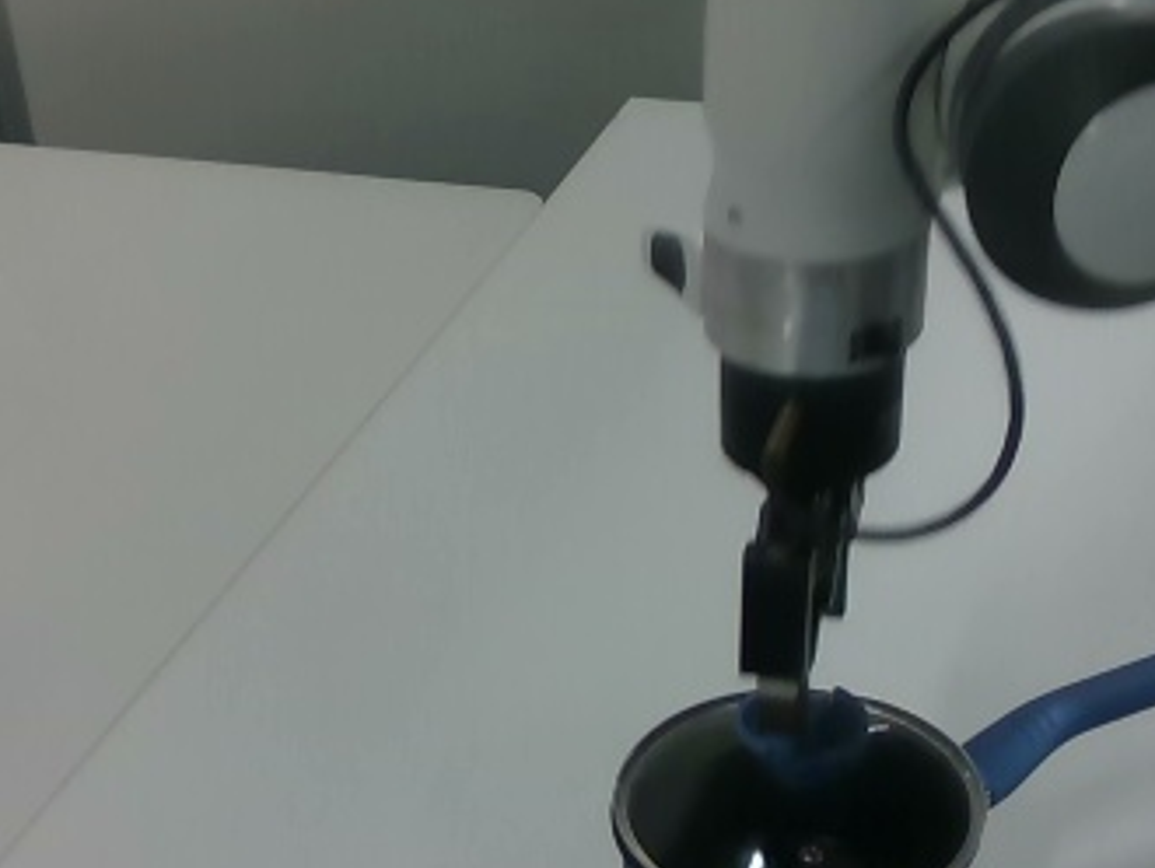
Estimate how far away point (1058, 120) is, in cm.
68.3
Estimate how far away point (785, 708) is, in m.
0.894
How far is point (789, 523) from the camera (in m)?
0.864
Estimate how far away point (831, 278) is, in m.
0.791
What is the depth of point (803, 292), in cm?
79.6
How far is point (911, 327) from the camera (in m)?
0.822
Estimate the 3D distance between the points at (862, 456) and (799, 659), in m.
0.085
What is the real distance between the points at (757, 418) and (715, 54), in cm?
14.5
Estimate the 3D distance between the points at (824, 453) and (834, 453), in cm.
0.4
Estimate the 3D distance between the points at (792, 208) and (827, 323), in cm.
4.7
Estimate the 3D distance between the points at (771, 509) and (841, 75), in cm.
18.4
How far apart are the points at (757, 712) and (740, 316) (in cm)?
17.9
